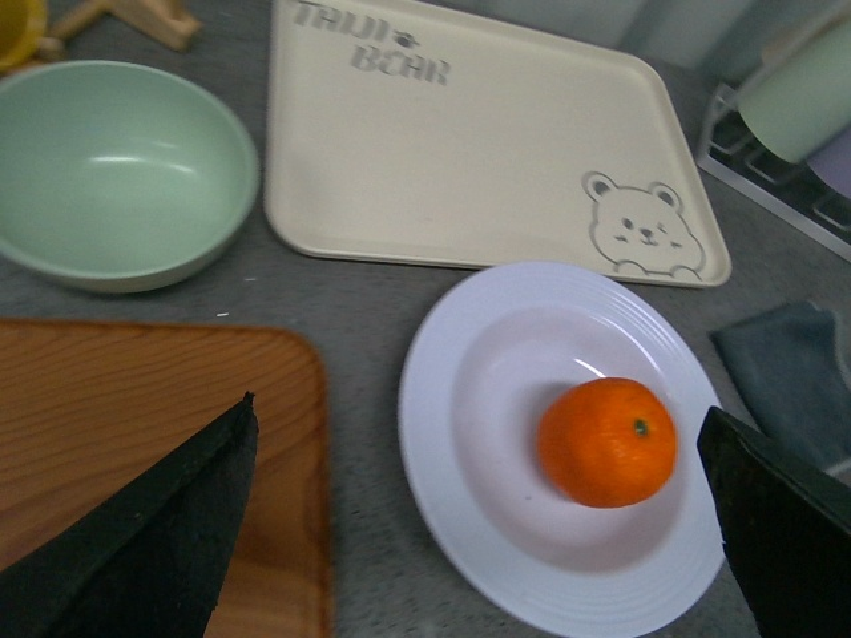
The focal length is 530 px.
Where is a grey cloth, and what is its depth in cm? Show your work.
Location: (785, 355)
Endpoints: (767, 313), (845, 470)
Size in pixels = √((845 − 767)² + (470 − 313)²) = 175 px
Actual size ≈ 12.8 cm
Distance = focal length × actual size ÷ size in pixels = 530 × 12.8 ÷ 175 = 38.8 cm
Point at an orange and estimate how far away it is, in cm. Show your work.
Location: (607, 435)
Endpoints: (541, 466), (672, 422)
Size in pixels = √((672 − 541)² + (466 − 422)²) = 138 px
Actual size ≈ 7.2 cm
Distance = focal length × actual size ÷ size in pixels = 530 × 7.2 ÷ 138 = 27.7 cm
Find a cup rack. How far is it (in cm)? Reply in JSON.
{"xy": [790, 192], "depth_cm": 52.0}
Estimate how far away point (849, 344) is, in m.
0.459
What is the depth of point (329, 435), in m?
0.289
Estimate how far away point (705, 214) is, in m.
0.471
